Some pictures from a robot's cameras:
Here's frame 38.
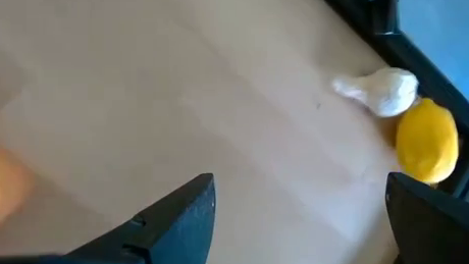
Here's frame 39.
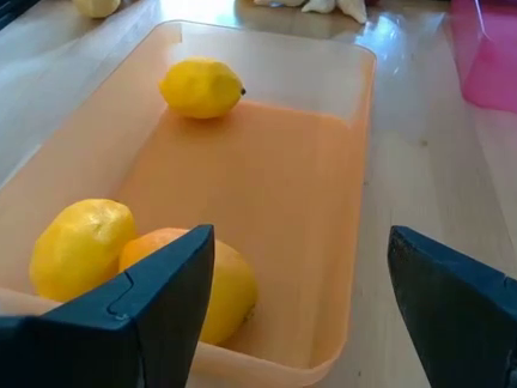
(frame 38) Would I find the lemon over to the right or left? Right
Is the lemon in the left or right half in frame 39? Left
